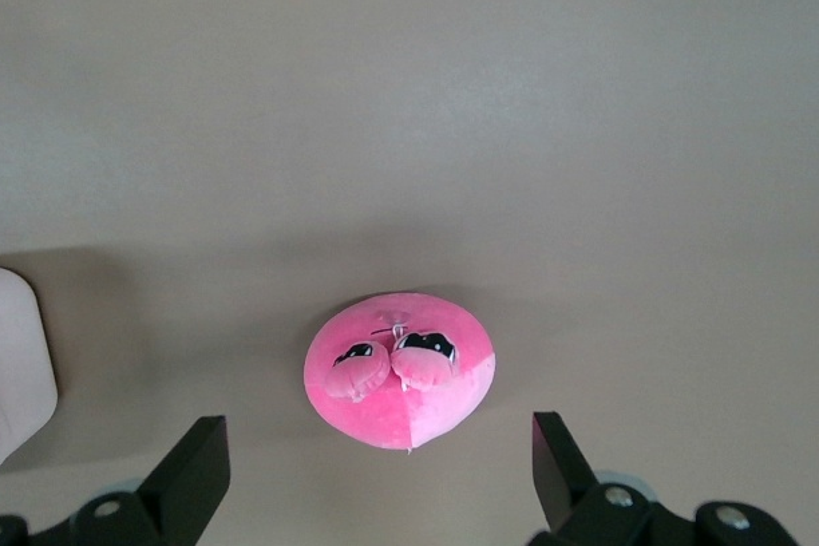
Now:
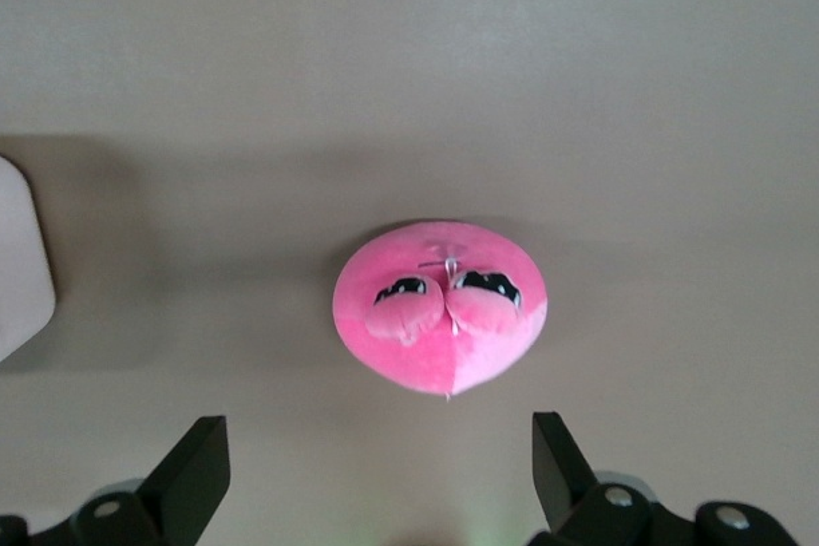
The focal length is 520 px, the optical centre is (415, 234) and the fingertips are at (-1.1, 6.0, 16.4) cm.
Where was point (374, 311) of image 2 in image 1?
[330, 375]
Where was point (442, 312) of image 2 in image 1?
[388, 371]
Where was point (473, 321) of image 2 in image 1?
[412, 376]
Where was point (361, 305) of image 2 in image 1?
[323, 373]
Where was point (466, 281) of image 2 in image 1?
[407, 342]
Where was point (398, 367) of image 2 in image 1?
[361, 426]
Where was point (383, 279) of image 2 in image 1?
[340, 347]
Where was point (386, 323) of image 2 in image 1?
[338, 384]
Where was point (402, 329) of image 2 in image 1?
[352, 388]
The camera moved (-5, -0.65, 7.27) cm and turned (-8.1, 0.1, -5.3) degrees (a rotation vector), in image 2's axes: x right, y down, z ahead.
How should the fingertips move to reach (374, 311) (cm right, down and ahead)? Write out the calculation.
In image 1: (330, 375)
Lens distortion: small
Corrected for the turn = (330, 375) rotated by (8.1, -0.1, 5.3) degrees = (322, 290)
Parallax in x = 322 - 374 = -52 px
Pixels from centre = 322 - 415 = -93 px
Depth = (focal length * move right - pixels from centre * move ahead) / parallax = (520 * (-5) - (-93) * 7.27) / (-52) = (-2600 - (-676.11)) / (-52) = -1923.89 / (-52) = 37.0 cm
Right of the camera = (x - centre x) * depth / focal length = (374 - 415) * 37.0 / 520 = -2.9 cm
Down from the camera = (y - centre y) * depth / focal length = (311 - 234) * 37.0 / 520 = 5.5 cm
Offset = (right, down, depth) - fingertips = (-2.9, 5.5, 37.0) - (-1.1, 6.0, 16.4) = (-1.8, -0.5, 20.6) cm
Is that point where the fingertips would close? no
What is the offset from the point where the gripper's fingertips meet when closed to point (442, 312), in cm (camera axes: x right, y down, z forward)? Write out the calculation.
In image 1: (388, 371)
Lens distortion: small
Corrected for the turn = (388, 371) rotated by (8.1, -0.1, 5.3) degrees = (379, 292)
Parallax in x = 379 - 442 = -63 px
Pixels from centre = 379 - 415 = -36 px
Depth = (focal length * move right - pixels from centre * move ahead) / parallax = (520 * (-5) - (-36) * 7.27) / (-63) = (-2600 - (-261.72)) / (-63) = -2338.28 / (-63) = 37.1 cm
Right of the camera = (x - centre x) * depth / focal length = (442 - 415) * 37.1 / 520 = 1.9 cm
Down from the camera = (y - centre y) * depth / focal length = (312 - 234) * 37.1 / 520 = 5.6 cm
Offset = (right, down, depth) - fingertips = (1.9, 5.6, 37.1) - (-1.1, 6.0, 16.4) = (3.0, -0.4, 20.7) cm
Is that point where the fingertips would close? no
